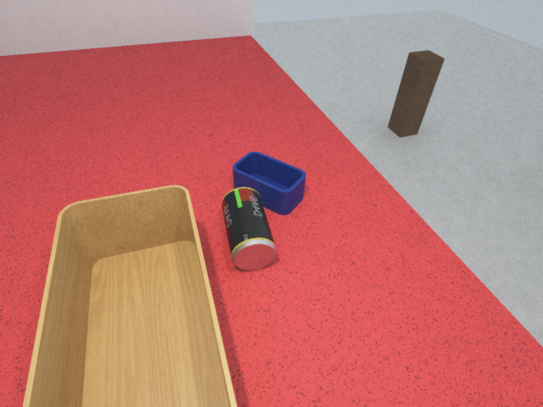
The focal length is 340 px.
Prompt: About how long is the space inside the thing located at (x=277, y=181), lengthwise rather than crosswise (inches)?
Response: About 4.4 inches

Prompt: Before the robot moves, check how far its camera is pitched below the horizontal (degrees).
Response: About 43°

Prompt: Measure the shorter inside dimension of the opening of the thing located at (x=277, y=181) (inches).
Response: About 2.4 inches

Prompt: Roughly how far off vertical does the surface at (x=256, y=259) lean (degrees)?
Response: About 0°

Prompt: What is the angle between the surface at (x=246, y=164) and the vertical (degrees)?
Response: About 1°

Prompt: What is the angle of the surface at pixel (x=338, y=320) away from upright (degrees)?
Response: About 90°

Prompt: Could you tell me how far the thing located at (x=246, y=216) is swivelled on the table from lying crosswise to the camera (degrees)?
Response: About 77°

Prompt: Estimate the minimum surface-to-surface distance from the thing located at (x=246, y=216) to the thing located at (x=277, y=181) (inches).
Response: About 0.7 inches

